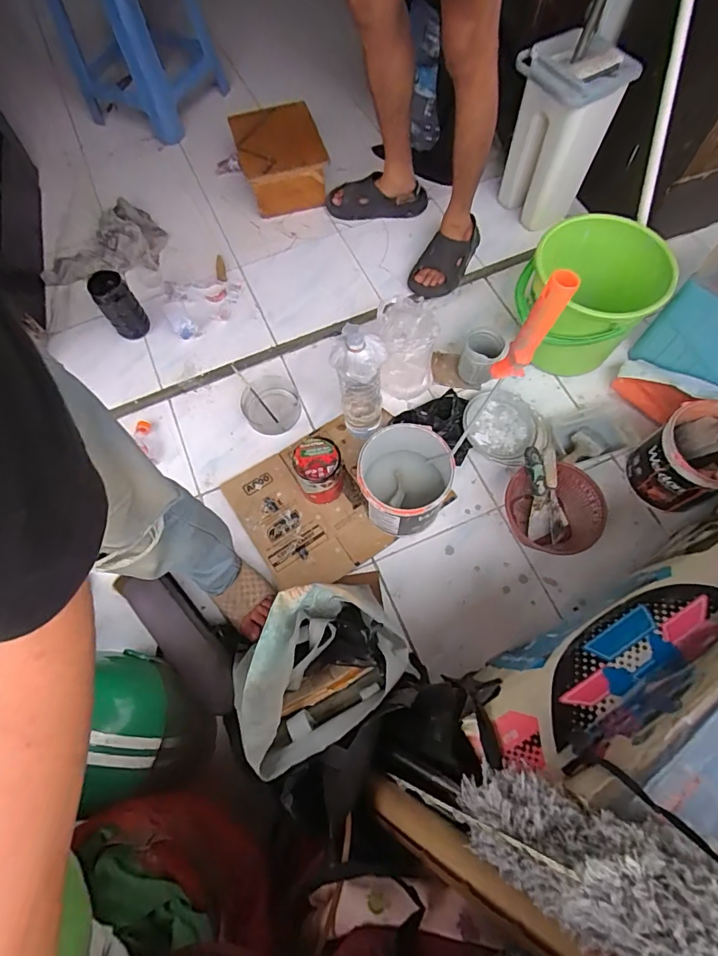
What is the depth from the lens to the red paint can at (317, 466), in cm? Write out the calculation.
Edges: (318, 436), (318, 504)
Real size across the line of sight ~ 14.3 cm
Size in pixels = 504 - 436 = 68 px
Focal length ~ 470 px
Distance = focal length * real size / size in pixels = 470 * 14.3 / 68 = 98.8 cm
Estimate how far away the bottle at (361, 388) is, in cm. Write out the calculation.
Edges: (359, 326), (353, 435)
Real size across the line of sight ~ 22.1 cm
Size in pixels = sqrt((359 - 353)**2 + (435 - 326)**2) = 109 px
Distance = focal length * real size / size in pixels = 470 * 22.1 / 109 = 95.3 cm
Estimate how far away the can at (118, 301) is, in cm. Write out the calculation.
Edges: (96, 271), (141, 338)
Real size across the line of sight ~ 19.2 cm
Size in pixels = sqrt((141 - 96)**2 + (338 - 271)**2) = 81 px
Distance = focal length * real size / size in pixels = 470 * 19.2 / 81 = 111.4 cm
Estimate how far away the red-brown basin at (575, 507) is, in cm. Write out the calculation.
Edges: (504, 509), (607, 509)
Real size across the line of sight ~ 21.4 cm
Size in pixels = 607 - 504 = 103 px
Distance = focal length * real size / size in pixels = 470 * 21.4 / 103 = 97.7 cm
